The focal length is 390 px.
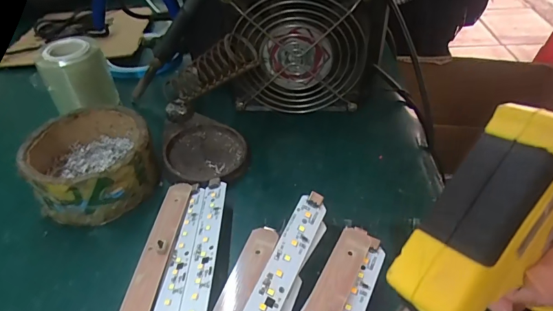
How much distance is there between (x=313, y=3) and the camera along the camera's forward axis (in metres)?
0.282

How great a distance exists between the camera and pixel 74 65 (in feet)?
1.111

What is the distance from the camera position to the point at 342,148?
33.1 centimetres

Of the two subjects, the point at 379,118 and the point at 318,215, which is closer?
the point at 318,215

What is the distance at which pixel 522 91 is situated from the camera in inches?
31.80

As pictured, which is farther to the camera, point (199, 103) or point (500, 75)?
point (500, 75)

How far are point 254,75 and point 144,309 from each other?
19.9 cm

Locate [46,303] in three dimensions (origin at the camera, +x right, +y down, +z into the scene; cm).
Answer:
(-14.1, 9.0, 24.0)

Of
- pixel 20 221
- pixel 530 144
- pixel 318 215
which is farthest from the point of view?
pixel 20 221

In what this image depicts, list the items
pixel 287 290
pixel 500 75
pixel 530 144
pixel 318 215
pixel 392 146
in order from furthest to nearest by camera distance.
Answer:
pixel 500 75 > pixel 392 146 > pixel 318 215 > pixel 287 290 > pixel 530 144

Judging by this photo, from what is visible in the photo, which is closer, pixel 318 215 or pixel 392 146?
pixel 318 215

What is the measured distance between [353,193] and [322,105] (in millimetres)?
97

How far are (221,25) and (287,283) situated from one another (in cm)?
20.5

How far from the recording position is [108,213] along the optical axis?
27.9cm

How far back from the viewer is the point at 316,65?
0.325m

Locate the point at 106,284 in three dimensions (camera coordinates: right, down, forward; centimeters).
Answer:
(-10.8, 8.2, 25.0)

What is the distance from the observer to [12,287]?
0.246 metres

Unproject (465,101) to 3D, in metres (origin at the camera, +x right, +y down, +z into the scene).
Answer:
(0.386, -0.110, 0.798)

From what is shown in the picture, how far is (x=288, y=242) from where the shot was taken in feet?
0.742

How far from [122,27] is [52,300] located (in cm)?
32.7

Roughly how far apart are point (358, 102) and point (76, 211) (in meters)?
0.243

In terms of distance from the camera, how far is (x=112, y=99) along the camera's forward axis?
37.9 cm

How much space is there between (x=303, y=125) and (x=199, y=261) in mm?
166
